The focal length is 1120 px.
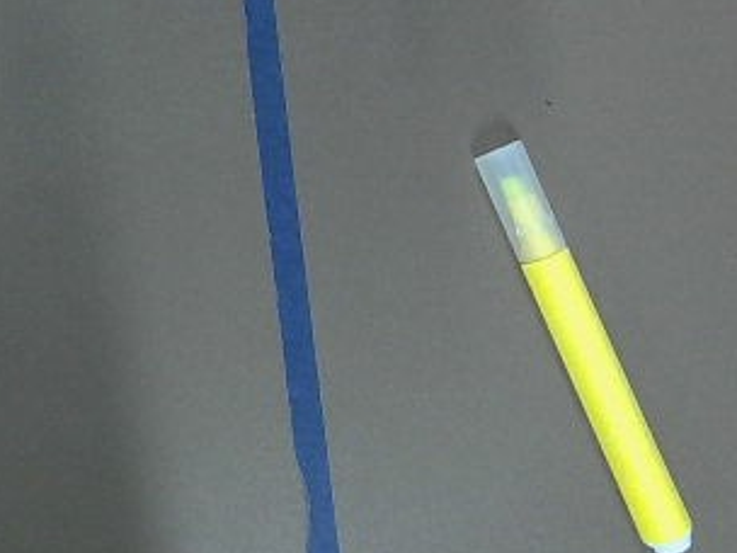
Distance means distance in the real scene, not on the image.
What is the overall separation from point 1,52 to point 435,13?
0.449ft

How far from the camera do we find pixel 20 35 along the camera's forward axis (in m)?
0.339

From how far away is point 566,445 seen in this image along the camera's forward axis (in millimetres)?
364

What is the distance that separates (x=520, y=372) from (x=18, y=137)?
17.5 cm

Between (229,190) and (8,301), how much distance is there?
0.257ft

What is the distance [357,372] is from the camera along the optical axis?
357mm

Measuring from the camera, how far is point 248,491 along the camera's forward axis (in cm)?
35.7

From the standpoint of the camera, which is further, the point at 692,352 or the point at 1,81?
the point at 692,352

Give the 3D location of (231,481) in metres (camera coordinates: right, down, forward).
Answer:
(-0.044, 0.065, 0.356)

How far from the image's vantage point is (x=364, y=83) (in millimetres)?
349

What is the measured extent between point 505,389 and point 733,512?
8.2 centimetres

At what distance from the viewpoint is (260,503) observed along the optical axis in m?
0.357

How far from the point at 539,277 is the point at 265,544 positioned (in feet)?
0.394

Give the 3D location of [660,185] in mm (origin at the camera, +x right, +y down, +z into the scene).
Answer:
(91, -29, 360)

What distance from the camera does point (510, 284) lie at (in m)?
0.358

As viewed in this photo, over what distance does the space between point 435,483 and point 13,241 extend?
0.504ft

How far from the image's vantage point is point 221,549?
1.172 ft

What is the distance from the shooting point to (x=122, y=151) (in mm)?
345

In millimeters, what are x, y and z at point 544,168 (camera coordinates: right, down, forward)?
(55, -34, 356)
